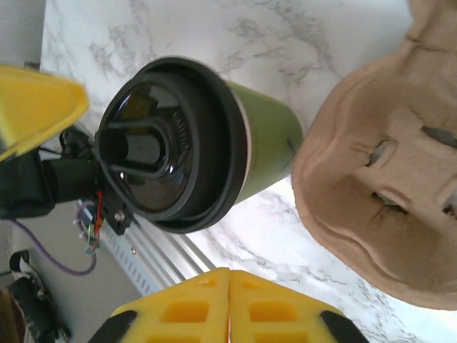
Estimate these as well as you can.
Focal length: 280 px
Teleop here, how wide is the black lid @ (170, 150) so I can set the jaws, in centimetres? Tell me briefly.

7.9 cm

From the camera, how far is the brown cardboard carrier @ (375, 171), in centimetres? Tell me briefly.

17.3 cm from the camera.

